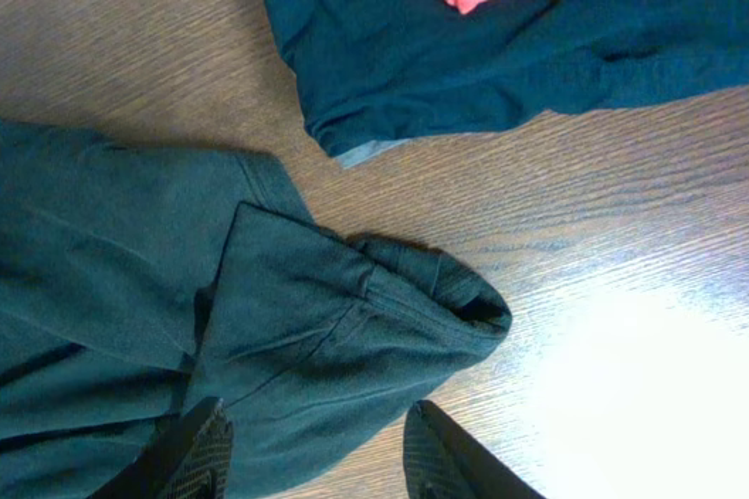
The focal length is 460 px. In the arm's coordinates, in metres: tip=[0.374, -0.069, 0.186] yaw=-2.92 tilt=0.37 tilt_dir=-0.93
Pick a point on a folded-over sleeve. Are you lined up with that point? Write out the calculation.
Folded-over sleeve: at (348, 326)
Going straight down, the gripper lands at: (364, 286)
Offset right in the picture ≈ -0.009 m
Offset up in the picture ≈ -0.025 m
Picture right, in the arm's axes = (cos(yaw), sin(yaw)) = (cos(-2.92), sin(-2.92)) = (-0.976, -0.220)
Picture up, in the arm's axes = (-sin(yaw), cos(yaw)) = (0.220, -0.976)
Move = offset right × picture right + offset up × picture up = -0.009 × (-0.976, -0.220) + (-0.025) × (0.220, -0.976) = (0.003, 0.026) m
New position = tip + move = (0.374, -0.069) + (0.003, 0.026) = (0.377, -0.043) m
Distance to move = √(0.003² + 0.026²) = 0.026 m
Lined up (within 0.02 m)? 0.026 ≥ 0.02, so no
